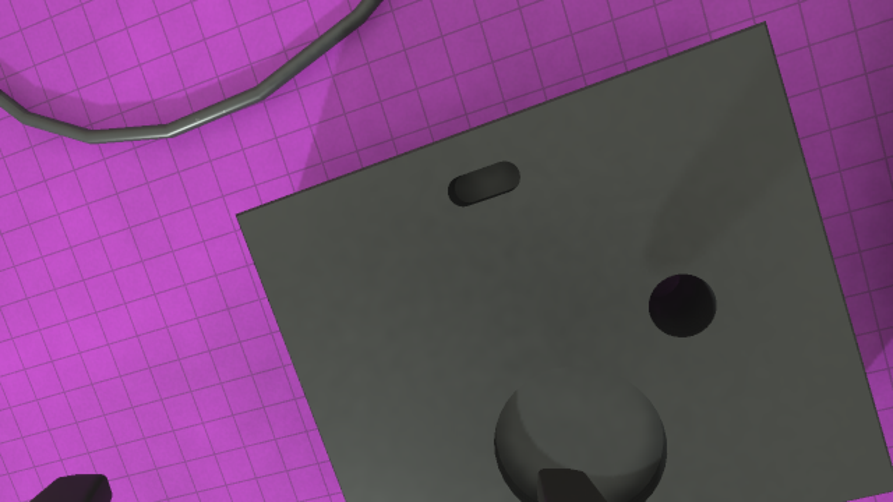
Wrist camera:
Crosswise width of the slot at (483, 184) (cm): 0.5
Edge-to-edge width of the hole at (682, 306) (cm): 1.1
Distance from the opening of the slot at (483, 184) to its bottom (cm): 0.9
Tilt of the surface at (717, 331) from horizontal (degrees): 1
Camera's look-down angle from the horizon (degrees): 77
